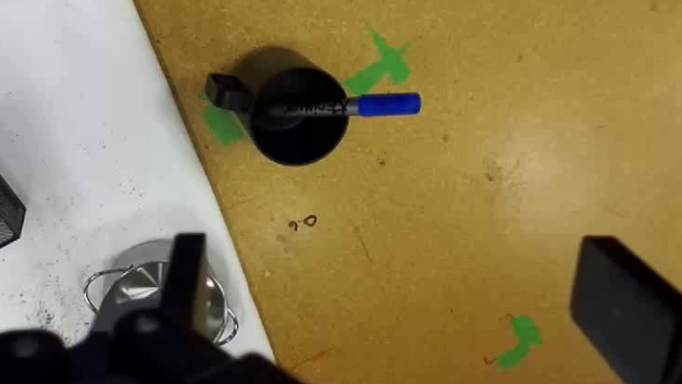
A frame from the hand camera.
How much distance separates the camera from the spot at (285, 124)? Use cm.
57.4 cm
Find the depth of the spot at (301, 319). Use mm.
747 mm
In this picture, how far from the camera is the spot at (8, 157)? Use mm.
559 mm
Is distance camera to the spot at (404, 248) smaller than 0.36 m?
No
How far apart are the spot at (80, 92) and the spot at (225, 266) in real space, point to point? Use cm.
23.1 cm
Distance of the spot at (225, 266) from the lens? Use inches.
27.1 in
